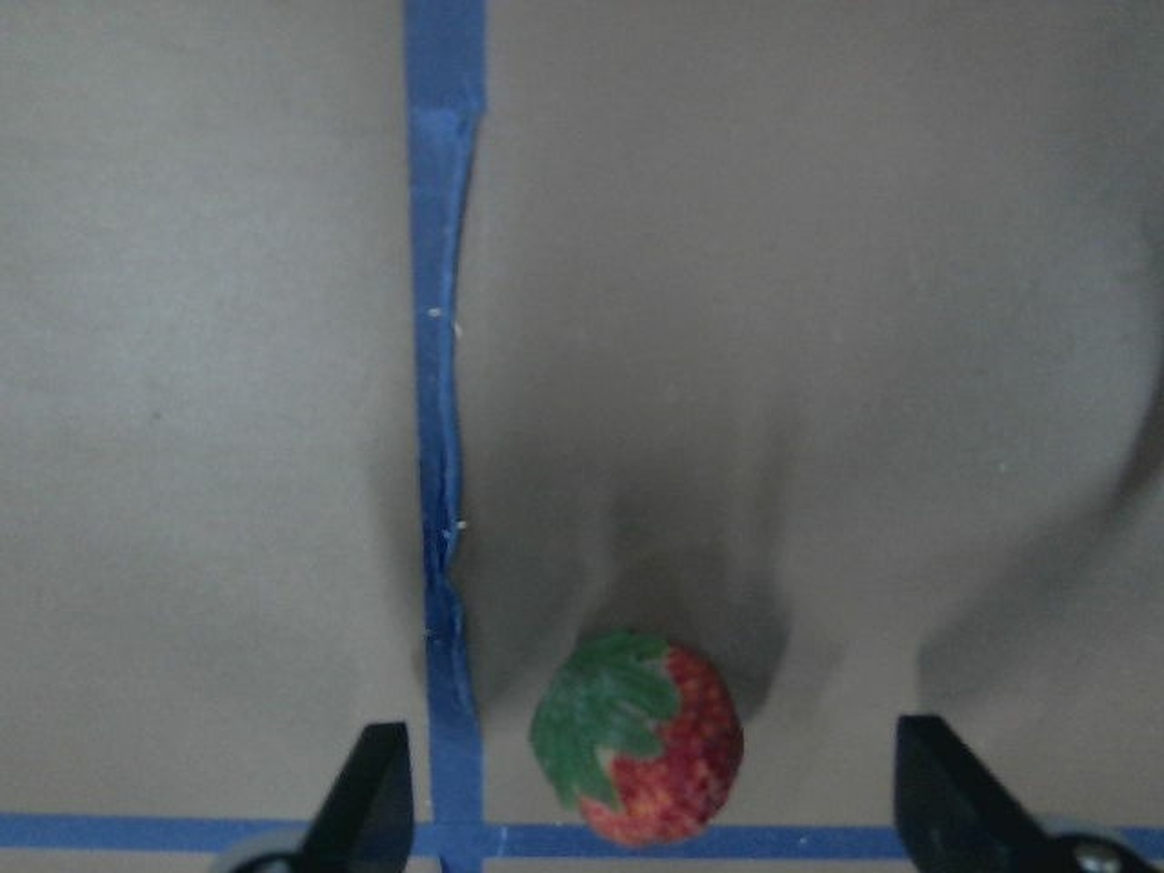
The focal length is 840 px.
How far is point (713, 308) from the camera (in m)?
0.12
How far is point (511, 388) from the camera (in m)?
0.12
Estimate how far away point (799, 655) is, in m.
0.15
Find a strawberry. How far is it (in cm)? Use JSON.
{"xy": [637, 737], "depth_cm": 12.6}
